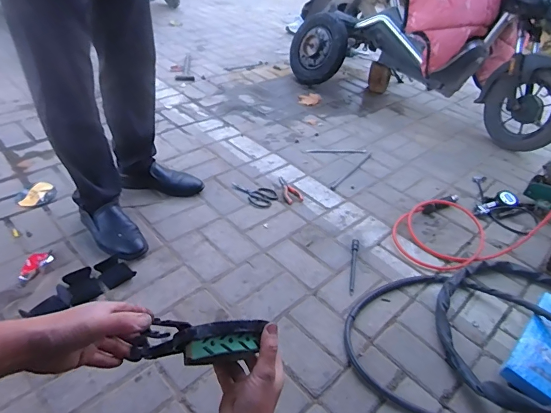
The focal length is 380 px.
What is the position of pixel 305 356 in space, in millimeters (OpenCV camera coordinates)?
(69, 340, 865)

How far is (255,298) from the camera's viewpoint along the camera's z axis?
98.1 centimetres

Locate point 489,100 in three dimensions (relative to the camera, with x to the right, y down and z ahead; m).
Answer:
(0.952, -0.472, 1.639)

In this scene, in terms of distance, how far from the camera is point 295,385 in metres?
0.80

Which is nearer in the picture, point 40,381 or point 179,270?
point 40,381

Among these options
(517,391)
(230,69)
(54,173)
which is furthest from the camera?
(230,69)

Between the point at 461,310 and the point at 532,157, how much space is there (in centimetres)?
95.7

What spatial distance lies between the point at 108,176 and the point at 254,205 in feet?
1.43

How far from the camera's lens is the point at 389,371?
82.7 cm

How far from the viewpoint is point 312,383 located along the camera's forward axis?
816 millimetres

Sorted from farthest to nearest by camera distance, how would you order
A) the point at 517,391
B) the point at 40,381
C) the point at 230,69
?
the point at 230,69
the point at 40,381
the point at 517,391

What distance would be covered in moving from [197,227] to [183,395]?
1.611 feet

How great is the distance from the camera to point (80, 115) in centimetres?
92.9

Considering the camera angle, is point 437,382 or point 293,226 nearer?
point 437,382

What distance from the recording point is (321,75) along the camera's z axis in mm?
1935

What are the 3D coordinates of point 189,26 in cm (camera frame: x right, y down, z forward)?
(-57.5, -122.2, 262.7)

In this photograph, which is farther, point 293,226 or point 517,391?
point 293,226

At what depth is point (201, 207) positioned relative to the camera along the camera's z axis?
1.23 m

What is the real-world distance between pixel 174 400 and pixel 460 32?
160.4cm

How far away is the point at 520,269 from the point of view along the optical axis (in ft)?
3.46

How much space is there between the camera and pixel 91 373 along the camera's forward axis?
811 millimetres

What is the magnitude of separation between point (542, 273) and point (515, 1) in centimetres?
114.3

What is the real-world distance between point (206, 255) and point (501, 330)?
785 millimetres
